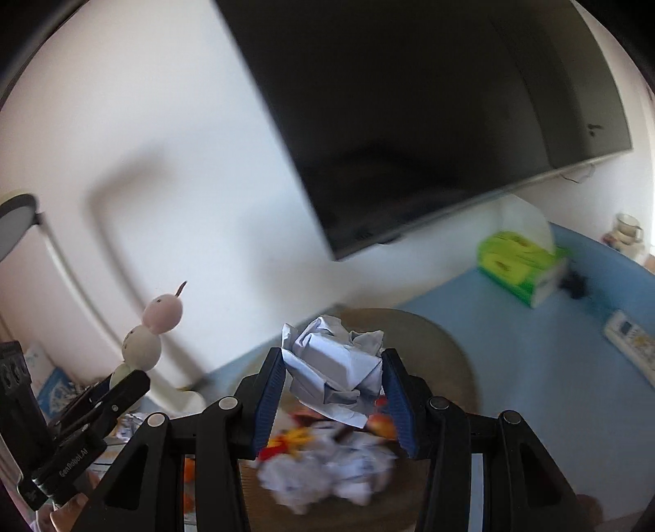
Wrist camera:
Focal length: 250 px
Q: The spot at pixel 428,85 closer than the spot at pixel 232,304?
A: Yes
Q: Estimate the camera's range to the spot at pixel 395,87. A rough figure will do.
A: 0.20 metres
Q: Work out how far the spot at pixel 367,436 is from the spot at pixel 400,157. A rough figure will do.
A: 0.28 metres
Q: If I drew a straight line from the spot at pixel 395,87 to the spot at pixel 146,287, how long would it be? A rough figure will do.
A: 0.45 metres
